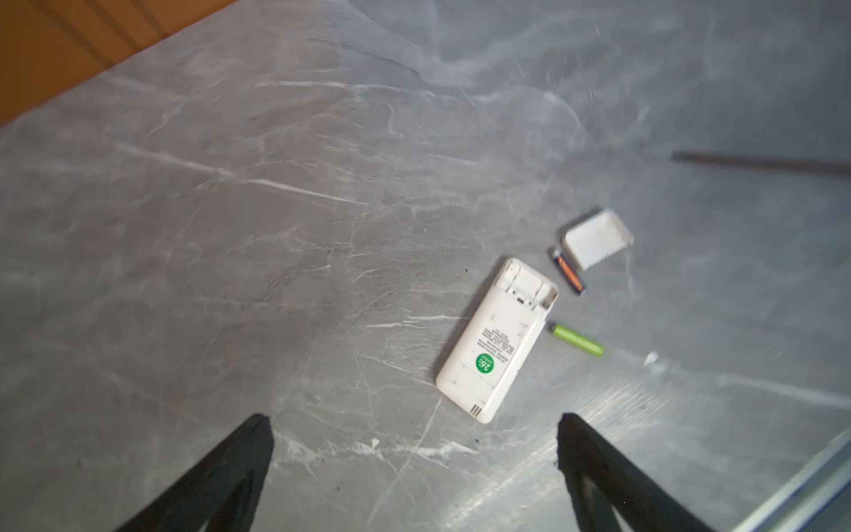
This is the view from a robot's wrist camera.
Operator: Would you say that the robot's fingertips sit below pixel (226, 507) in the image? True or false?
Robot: False
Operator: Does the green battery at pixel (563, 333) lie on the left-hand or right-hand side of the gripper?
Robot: right
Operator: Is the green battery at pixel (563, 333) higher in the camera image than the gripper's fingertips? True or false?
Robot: True
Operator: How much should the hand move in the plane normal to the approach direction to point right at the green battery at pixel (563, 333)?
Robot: 5.2 in to the right, then 3.2 in down
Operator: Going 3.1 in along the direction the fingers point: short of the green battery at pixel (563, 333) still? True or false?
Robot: True
